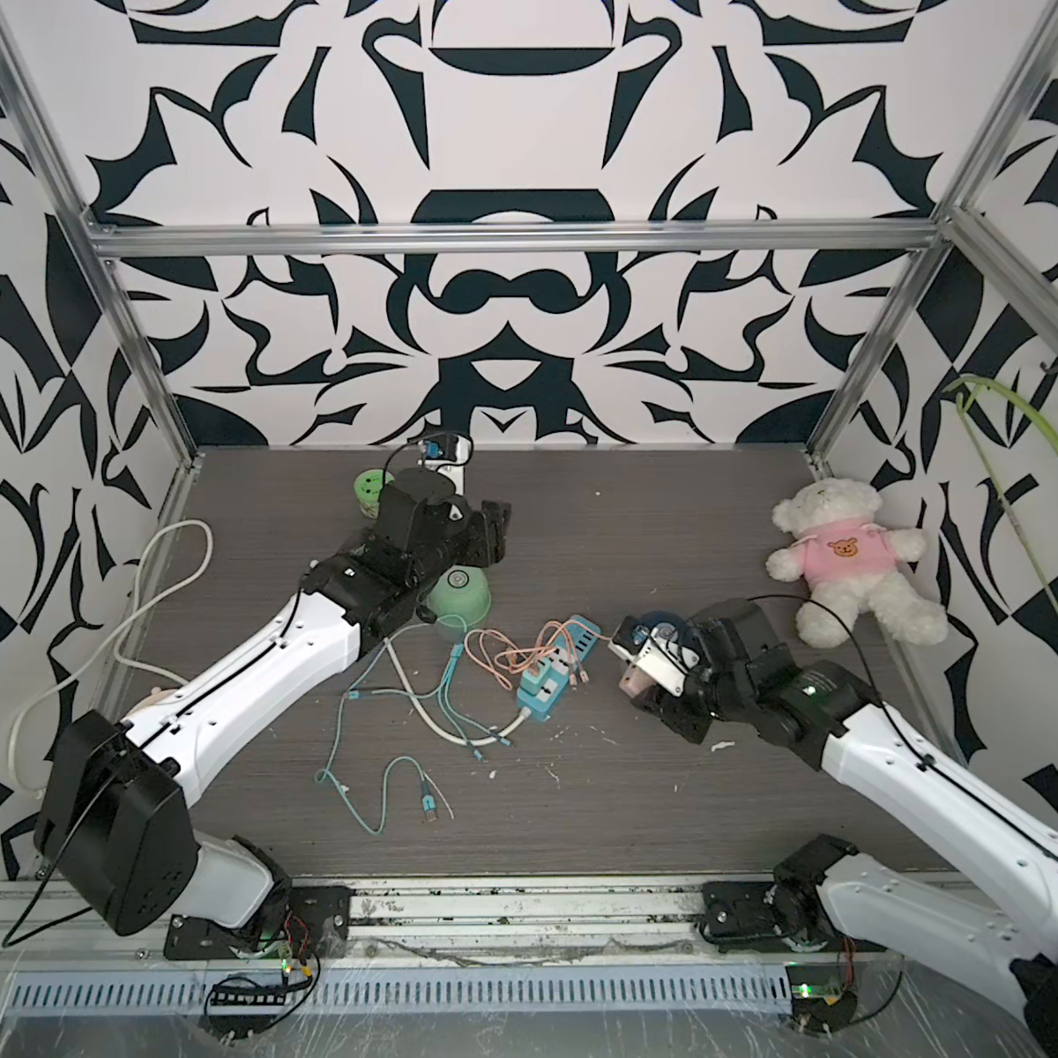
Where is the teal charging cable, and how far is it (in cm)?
(424, 658), 94.7 cm
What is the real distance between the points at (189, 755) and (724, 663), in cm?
47.0
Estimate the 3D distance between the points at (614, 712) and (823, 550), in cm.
40.8
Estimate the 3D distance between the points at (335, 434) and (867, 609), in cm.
91.5
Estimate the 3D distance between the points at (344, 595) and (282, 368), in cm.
68.3
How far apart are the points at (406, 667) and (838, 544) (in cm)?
66.1
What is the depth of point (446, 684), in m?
0.924
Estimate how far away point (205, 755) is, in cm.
44.0
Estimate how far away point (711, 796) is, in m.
0.849
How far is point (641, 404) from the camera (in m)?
1.201
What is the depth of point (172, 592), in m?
1.022
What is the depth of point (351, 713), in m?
0.901
